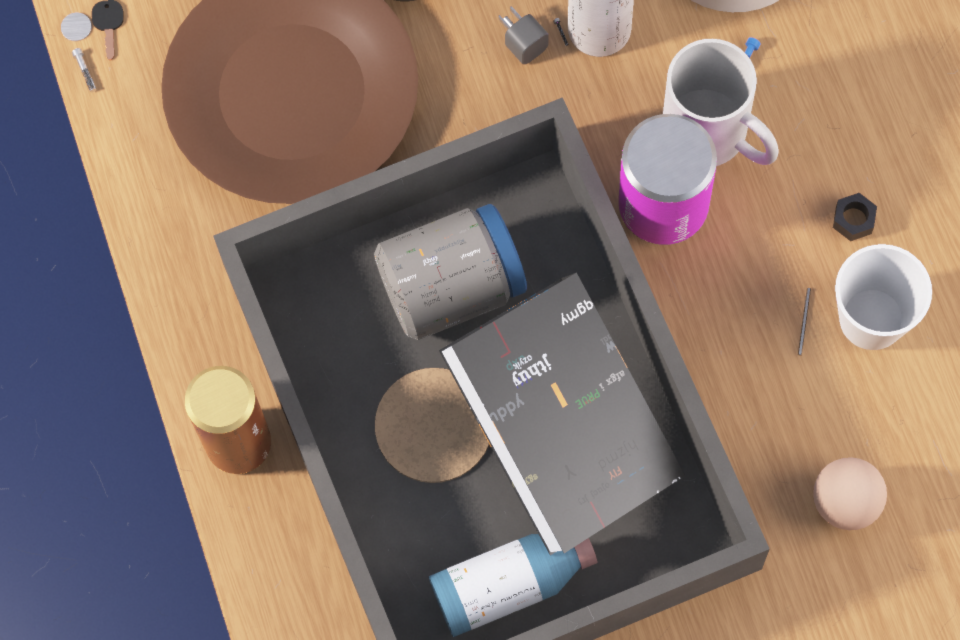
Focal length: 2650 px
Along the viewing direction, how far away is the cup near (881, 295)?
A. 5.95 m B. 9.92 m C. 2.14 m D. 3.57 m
C
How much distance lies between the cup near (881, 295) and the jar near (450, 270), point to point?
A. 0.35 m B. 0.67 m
A
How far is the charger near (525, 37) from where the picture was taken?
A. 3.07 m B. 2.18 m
B
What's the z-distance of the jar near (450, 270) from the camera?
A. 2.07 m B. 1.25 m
A
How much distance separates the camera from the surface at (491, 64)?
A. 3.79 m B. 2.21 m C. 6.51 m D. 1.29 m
B
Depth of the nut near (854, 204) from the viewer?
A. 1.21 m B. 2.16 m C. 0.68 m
B
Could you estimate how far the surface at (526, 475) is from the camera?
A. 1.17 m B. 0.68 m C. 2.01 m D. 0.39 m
C
